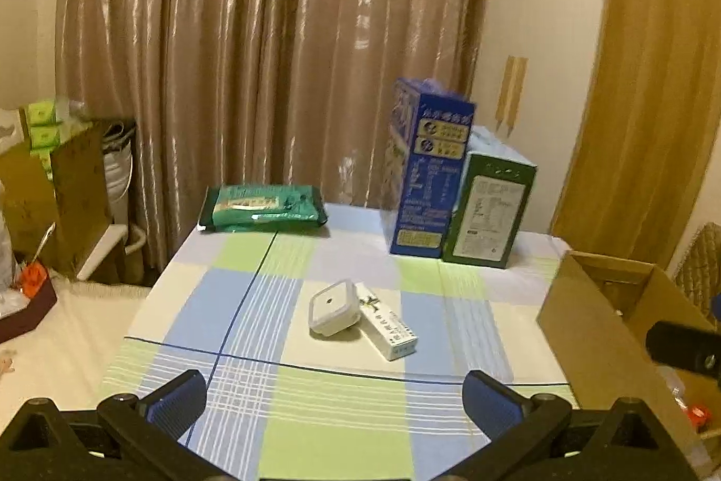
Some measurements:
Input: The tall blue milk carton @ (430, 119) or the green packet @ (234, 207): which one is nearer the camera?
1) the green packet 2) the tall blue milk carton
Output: 2)
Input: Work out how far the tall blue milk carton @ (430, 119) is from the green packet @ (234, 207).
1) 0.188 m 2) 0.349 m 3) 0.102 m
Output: 2)
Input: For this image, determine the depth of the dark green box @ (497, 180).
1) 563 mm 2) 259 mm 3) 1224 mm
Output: 1)
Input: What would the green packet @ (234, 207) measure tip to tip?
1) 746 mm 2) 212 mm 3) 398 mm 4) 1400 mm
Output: 2)
